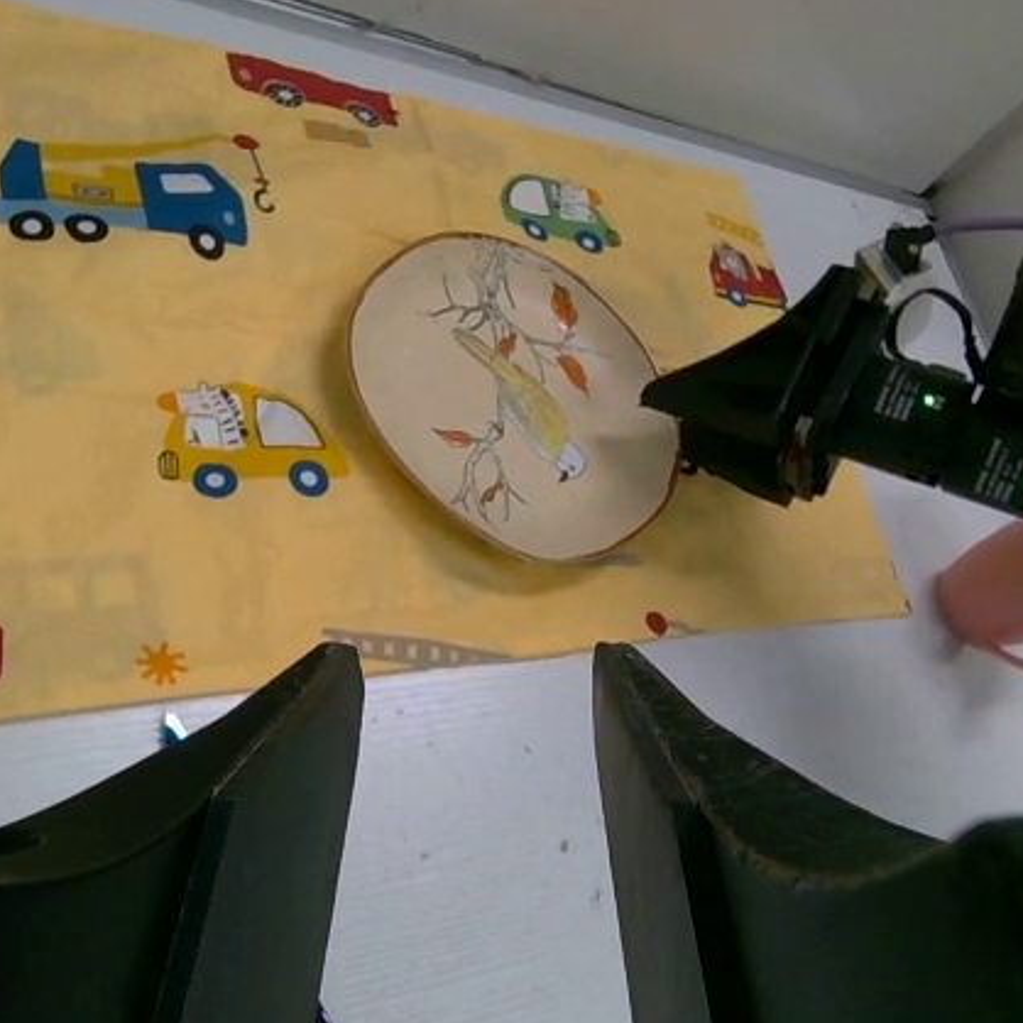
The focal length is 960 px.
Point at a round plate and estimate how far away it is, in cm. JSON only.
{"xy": [498, 375], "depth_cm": 52.3}
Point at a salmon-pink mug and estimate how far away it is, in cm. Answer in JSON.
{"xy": [1004, 595], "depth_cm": 61.1}
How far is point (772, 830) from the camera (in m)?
0.074
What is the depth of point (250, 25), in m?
0.551
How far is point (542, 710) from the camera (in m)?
0.461
